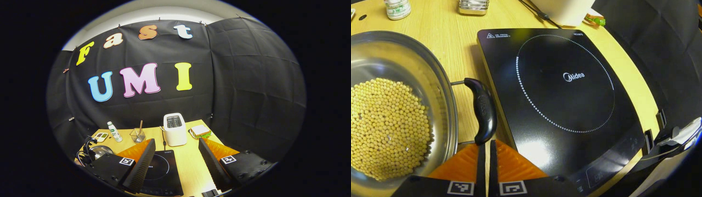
1. What is the distance between the camera and the spot at [361, 38] in mm?
The camera sees the spot at [361, 38] at a depth of 107 mm.
2. Depth estimate for the table at [438, 27], please. In mm, please.
In camera coordinates, the table at [438, 27] has a depth of 258 mm.
3. Compared with the spot at [399, 53], is the spot at [421, 31] closer to the camera? Reply YES or NO.
NO
4. From this vantage point, how far off is the black induction cooktop at [561, 89] in mm?
The estimated depth of the black induction cooktop at [561, 89] from the camera is 216 mm.
5. depth of the spot at [439, 148]
In mm, please.
The scene depth at the spot at [439, 148] is 159 mm.
6. Can you tell how far the spot at [524, 35] is from the camera in mm?
In this image, the depth of the spot at [524, 35] is roughly 245 mm.
7. Depth to the spot at [398, 63], please. In mm, please.
The image puts the spot at [398, 63] at a depth of 159 mm.
